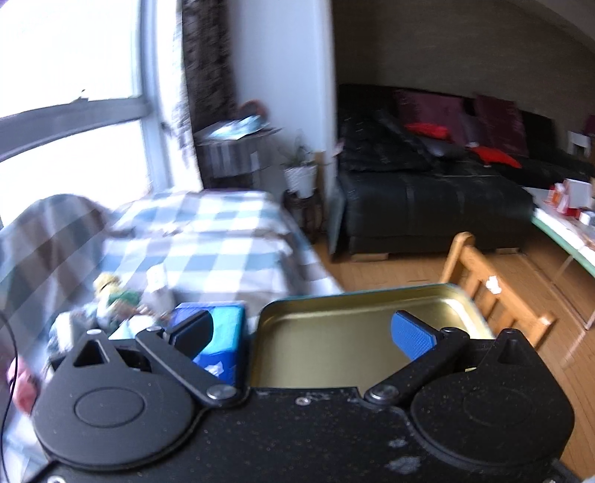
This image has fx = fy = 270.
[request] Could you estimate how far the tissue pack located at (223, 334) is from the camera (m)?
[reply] Around 0.283 m.
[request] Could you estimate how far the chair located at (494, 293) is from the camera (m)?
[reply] Around 0.313 m.
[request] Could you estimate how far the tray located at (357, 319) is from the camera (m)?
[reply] Around 0.368 m.
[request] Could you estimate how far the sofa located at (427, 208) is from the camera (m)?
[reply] Around 1.012 m.
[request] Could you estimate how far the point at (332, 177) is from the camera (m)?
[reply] Around 1.317 m.
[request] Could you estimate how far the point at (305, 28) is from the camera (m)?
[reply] Around 0.988 m.
